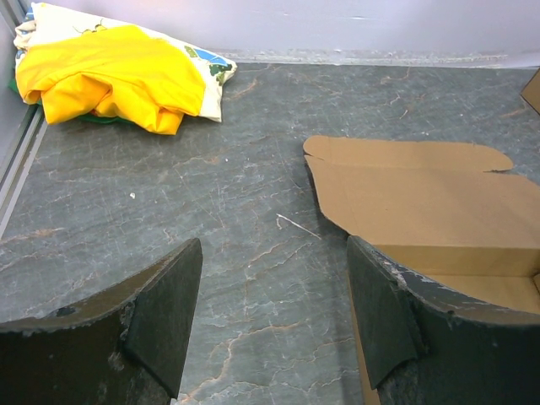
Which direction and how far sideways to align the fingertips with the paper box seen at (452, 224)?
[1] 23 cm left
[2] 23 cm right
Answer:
[2]
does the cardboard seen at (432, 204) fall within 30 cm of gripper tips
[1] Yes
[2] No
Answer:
[2]
